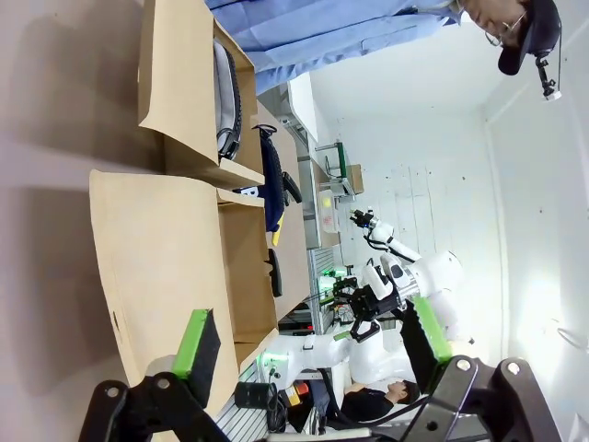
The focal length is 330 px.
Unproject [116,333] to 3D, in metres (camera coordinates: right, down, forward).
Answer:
(-0.127, 0.077, 0.207)

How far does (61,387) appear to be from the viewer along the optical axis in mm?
226

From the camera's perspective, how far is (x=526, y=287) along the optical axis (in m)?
2.54

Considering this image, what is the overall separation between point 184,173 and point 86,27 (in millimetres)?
239

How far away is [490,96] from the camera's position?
287.8 cm

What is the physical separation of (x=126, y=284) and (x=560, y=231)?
2.80 meters

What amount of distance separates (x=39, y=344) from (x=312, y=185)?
81.05 inches

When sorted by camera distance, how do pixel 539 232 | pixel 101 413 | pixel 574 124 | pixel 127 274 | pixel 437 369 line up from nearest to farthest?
pixel 101 413
pixel 437 369
pixel 127 274
pixel 574 124
pixel 539 232

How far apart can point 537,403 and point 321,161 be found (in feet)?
7.93

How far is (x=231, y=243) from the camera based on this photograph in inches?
23.75

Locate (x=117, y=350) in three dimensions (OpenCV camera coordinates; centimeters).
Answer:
(-19.3, 13.6, 31.2)

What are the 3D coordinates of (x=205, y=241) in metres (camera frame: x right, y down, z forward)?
(-0.099, 0.018, 0.364)

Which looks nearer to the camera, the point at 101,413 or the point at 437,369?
the point at 101,413

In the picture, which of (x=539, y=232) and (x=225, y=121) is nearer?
(x=225, y=121)

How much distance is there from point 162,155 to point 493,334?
368.9cm

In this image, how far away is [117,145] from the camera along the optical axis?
13.64 inches

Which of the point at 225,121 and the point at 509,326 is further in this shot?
the point at 509,326

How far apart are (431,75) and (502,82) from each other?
29.60 inches

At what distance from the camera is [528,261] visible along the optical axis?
8.264 ft

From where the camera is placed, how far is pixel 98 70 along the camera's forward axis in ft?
1.02

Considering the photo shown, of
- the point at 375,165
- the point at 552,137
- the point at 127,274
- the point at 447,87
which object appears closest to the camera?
the point at 127,274

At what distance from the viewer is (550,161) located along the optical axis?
6.669ft

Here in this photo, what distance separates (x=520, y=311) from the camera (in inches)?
104.39
